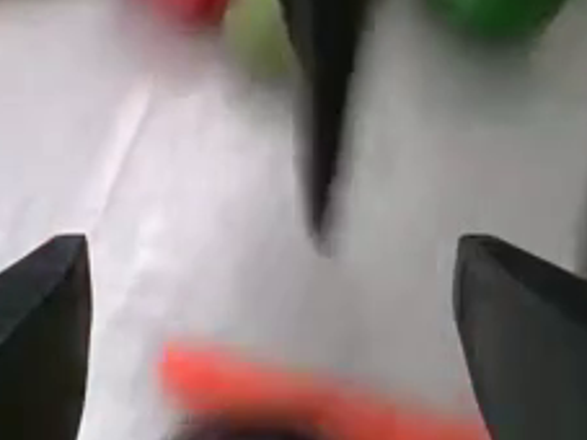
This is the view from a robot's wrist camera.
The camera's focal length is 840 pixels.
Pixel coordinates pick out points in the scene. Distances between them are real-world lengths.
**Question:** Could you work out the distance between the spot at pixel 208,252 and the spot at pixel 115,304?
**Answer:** about 4.3 centimetres

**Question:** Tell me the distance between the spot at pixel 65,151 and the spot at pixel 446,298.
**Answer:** about 16.6 centimetres

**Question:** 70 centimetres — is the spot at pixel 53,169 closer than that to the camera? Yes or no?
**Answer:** yes

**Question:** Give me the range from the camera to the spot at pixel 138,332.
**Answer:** about 30.9 centimetres

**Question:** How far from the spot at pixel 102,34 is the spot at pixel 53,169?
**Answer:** about 8.2 centimetres

